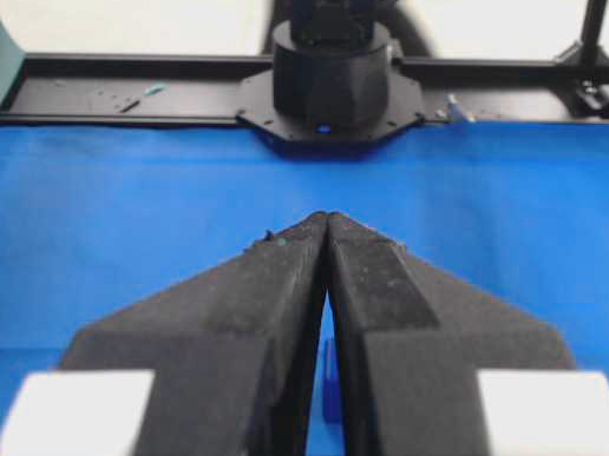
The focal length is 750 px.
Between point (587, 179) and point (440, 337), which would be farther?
point (587, 179)

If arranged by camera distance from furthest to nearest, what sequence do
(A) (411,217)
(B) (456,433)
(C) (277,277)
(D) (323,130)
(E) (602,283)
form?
(D) (323,130) → (A) (411,217) → (E) (602,283) → (C) (277,277) → (B) (456,433)

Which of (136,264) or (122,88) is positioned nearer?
(136,264)

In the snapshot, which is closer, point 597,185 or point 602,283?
point 602,283

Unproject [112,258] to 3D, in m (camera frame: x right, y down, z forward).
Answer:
(-0.158, 0.025, 0.624)

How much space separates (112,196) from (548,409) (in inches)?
25.82

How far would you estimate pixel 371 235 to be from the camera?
14.3 cm

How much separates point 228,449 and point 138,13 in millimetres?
2446

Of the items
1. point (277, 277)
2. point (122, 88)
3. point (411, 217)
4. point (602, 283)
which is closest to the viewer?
point (277, 277)

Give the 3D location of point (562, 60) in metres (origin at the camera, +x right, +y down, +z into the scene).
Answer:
(0.315, -0.205, 0.907)

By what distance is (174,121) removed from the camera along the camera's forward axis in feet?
2.579

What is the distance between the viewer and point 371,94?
760 millimetres

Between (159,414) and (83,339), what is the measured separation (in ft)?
0.053

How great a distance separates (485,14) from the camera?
233.8cm

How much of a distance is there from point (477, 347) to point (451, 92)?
821 millimetres

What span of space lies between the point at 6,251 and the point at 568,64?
26.32 inches

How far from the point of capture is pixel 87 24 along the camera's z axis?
2.286 metres

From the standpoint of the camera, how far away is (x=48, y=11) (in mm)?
2373

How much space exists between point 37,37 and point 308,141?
1733 mm

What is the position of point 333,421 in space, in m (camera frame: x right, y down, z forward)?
(0.018, 0.123, 0.481)

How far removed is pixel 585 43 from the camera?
0.892 metres

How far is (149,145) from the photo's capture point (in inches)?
30.16

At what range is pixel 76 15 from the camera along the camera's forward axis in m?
2.344
